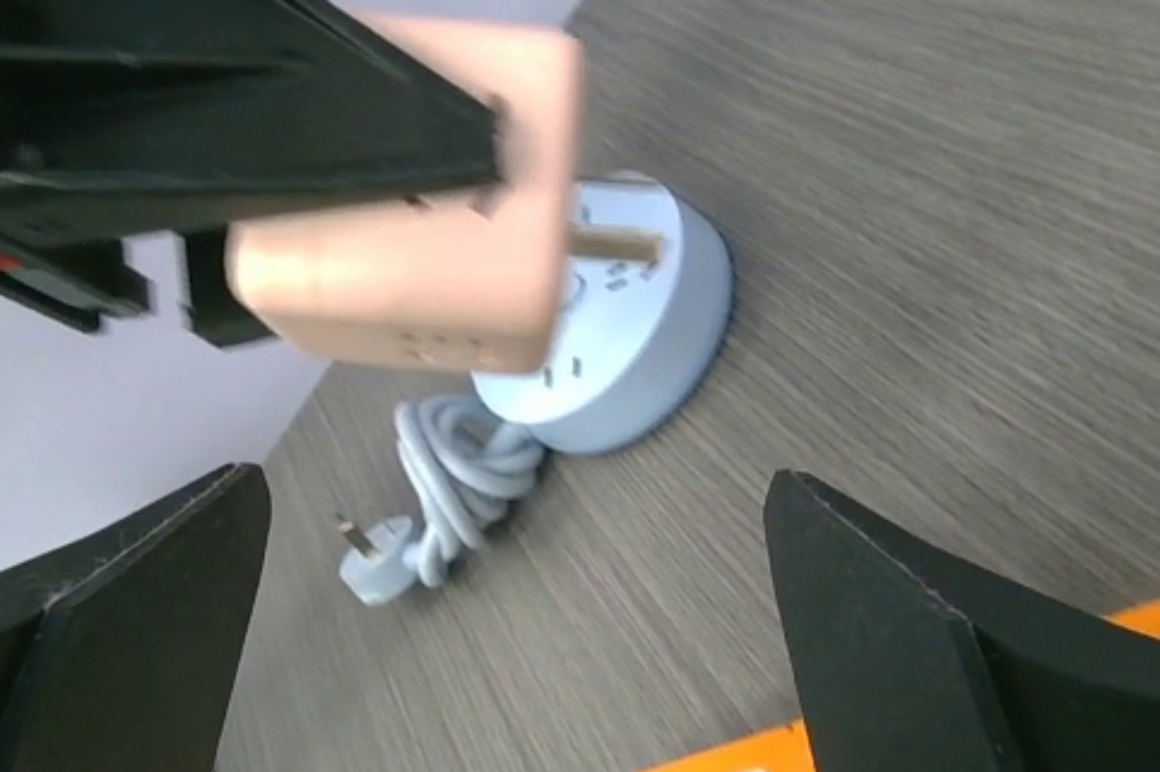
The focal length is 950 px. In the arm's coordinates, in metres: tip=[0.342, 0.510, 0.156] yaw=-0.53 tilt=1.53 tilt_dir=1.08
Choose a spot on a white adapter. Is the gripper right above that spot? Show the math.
White adapter: pixel (638, 325)
Where the gripper would land: (908, 693)
Error right in the image ~ -0.044 m
Error up in the image ~ 0.119 m
Image right, in the arm's axes = (cos(yaw), sin(yaw)) = (cos(-0.53), sin(-0.53)) = (0.863, -0.506)
Image up, in the arm's axes = (-sin(yaw), cos(yaw)) = (0.506, 0.863)
Move = error right * image right + error up * image up = -0.044 * (0.863, -0.506) + 0.119 * (0.506, 0.863) = (0.022, 0.125) m
New position = tip + move = (0.342, 0.510) + (0.022, 0.125) = (0.364, 0.635) m
Length of the move = sqrt(0.022**2 + 0.125**2) = 0.127 m
Lined up (within 0.02 m)? 0.127 >= 0.02, so no
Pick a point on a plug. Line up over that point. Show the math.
Plug: pixel (376, 566)
Where the gripper would land: (908, 693)
Error right in the image ~ -0.186 m
Error up in the image ~ 0.087 m
Image right, in the arm's axes = (cos(yaw), sin(yaw)) = (cos(-0.53), sin(-0.53)) = (0.863, -0.506)
Image up, in the arm's axes = (-sin(yaw), cos(yaw)) = (0.506, 0.863)
Move = error right * image right + error up * image up = -0.186 * (0.863, -0.506) + 0.087 * (0.506, 0.863) = (-0.116, 0.169) m
New position = tip + move = (0.342, 0.510) + (-0.116, 0.169) = (0.226, 0.679) m
Length of the move = sqrt((-0.116)**2 + 0.169**2) = 0.205 m
Already lined up (within 0.02 m)? 0.205 >= 0.02, so no
